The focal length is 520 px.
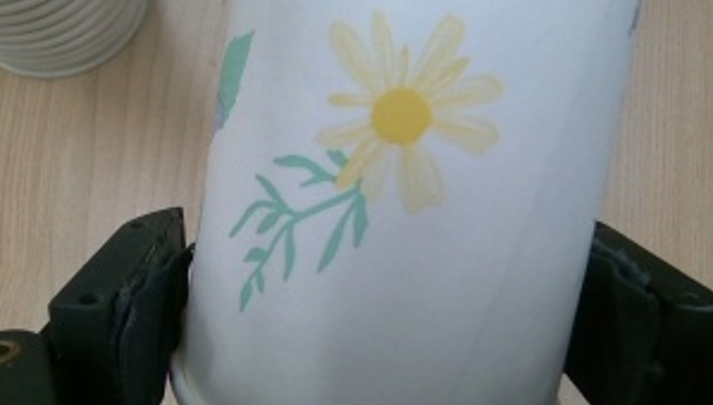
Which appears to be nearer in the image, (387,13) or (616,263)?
(387,13)

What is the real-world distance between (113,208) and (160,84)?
4.9 cm

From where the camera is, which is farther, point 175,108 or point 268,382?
point 175,108

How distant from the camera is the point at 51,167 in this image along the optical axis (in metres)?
0.177

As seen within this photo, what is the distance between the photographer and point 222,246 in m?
0.062

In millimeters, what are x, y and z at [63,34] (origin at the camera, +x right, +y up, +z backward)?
(-95, 55, -162)

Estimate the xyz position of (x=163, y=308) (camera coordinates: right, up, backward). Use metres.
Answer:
(-0.028, -0.015, -0.073)

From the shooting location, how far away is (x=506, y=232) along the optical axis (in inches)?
2.30

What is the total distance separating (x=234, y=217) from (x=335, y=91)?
1.9cm

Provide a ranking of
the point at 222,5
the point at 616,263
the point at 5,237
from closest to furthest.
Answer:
the point at 616,263 < the point at 5,237 < the point at 222,5

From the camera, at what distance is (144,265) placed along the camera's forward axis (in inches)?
2.80

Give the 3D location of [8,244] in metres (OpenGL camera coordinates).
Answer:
(-0.123, -0.014, -0.170)

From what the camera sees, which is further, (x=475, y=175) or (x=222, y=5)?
(x=222, y=5)

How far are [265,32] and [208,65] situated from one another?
145 mm

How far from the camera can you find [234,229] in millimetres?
60

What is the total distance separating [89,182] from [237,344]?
14.5 centimetres

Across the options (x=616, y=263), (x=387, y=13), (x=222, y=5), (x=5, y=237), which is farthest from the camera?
(x=222, y=5)

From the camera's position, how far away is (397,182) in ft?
0.182

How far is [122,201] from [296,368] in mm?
145

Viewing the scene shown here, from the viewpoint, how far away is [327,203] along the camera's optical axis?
0.056 metres

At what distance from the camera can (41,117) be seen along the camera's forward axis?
180 millimetres

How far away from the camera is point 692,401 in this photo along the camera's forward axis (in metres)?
0.066
